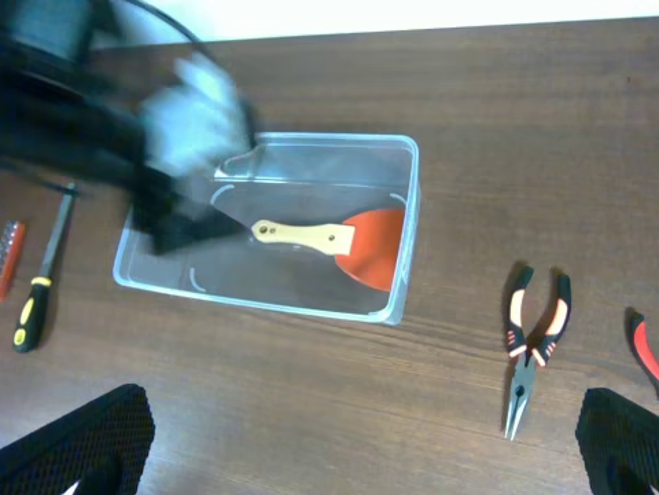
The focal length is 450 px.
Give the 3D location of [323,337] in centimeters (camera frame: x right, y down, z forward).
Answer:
(-0.6, 10.1, 50.1)

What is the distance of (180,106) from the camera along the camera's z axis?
1.043ft

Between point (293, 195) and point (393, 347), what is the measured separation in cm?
23.1

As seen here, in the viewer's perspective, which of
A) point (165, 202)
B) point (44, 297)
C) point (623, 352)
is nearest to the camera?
point (165, 202)

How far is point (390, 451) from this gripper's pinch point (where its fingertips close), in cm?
38.8

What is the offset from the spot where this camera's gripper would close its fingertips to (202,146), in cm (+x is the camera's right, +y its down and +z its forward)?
(-9.6, -10.6, 22.8)

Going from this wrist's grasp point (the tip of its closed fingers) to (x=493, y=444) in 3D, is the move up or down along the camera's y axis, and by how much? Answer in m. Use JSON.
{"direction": "down", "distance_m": 0.153}

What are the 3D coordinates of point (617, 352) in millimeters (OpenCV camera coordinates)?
(272, 100, 400)

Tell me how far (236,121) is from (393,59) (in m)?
0.356

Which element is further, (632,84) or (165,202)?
(632,84)

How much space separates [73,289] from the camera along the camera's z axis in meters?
0.644

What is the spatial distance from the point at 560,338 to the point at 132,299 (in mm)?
519

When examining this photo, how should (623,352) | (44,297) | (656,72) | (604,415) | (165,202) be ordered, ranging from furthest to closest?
1. (44,297)
2. (656,72)
3. (623,352)
4. (165,202)
5. (604,415)

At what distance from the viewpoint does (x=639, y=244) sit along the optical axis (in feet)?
1.387

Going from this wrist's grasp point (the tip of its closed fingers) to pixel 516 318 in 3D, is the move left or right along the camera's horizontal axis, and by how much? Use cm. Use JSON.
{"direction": "right", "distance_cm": 17.7}

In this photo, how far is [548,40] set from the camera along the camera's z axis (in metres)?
0.528

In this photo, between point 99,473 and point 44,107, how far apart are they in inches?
10.35

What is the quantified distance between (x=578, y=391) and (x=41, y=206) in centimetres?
77.8

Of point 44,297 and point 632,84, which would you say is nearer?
point 632,84

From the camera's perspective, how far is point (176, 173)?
1.092 ft

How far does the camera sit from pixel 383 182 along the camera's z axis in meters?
0.539

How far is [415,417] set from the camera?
1.450 feet

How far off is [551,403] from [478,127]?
316 mm

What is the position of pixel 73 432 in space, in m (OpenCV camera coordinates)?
(-0.041, 0.030, 0.075)

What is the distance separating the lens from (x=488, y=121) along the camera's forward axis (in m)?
0.520

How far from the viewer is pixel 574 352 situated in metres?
0.412

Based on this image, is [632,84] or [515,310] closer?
[515,310]
